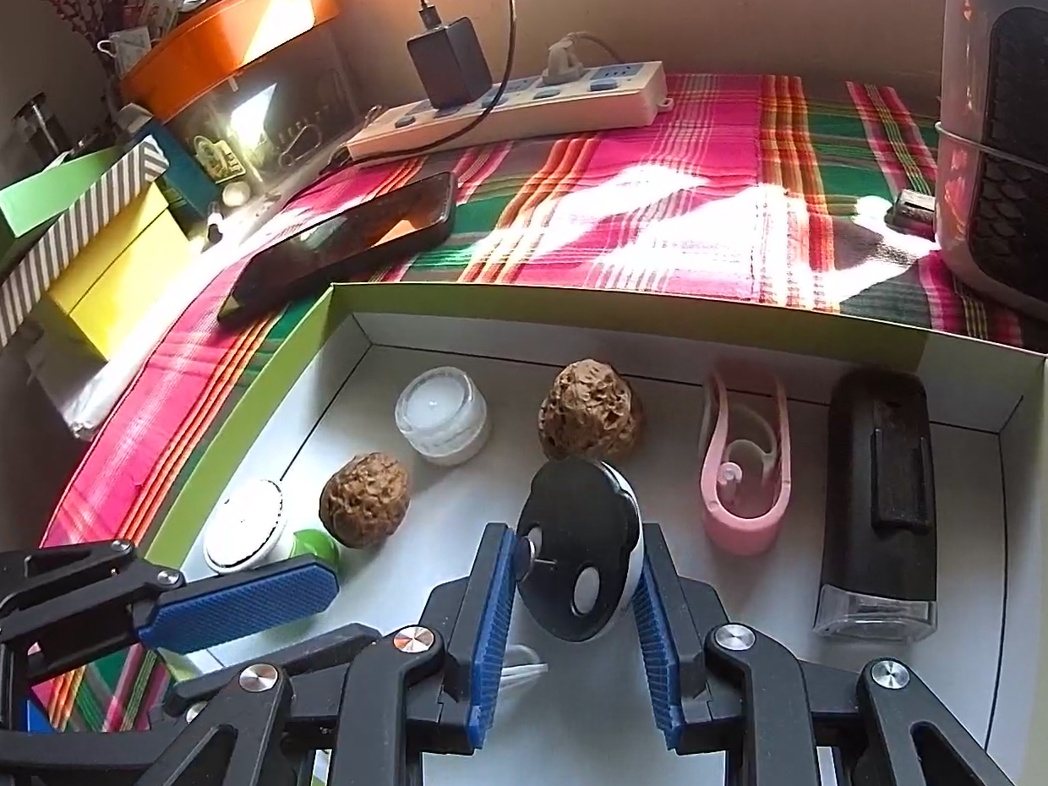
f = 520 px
the round black-and-white disc end-to-end length:
4.0 cm
the pink clip distance from lens:
12.0 cm
distance camera to the round black-and-white disc:
10.5 cm
